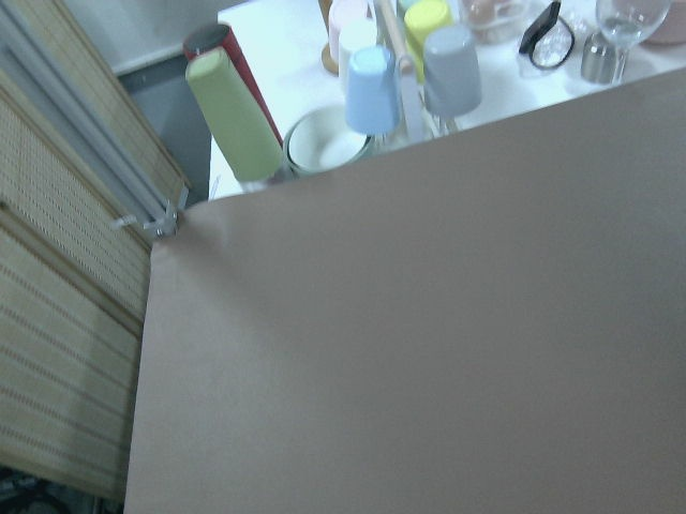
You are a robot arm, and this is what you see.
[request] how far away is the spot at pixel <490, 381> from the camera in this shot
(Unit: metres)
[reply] 0.409 metres
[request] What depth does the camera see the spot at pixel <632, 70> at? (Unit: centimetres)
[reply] 69.0 centimetres
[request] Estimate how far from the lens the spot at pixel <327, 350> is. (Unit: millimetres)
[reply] 463 millimetres
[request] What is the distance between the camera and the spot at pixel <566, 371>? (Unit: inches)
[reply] 15.7 inches
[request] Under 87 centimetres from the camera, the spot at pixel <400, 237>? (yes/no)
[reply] yes
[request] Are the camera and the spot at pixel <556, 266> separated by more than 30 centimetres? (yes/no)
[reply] yes
